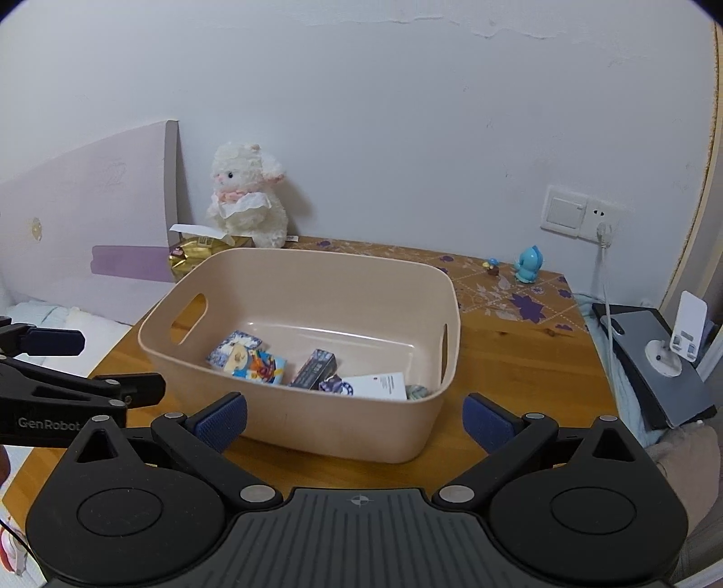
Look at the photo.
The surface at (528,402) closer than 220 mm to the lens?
no
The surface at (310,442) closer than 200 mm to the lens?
no
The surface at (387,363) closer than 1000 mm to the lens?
yes
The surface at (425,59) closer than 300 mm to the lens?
no
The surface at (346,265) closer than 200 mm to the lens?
no
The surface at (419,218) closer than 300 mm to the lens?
no
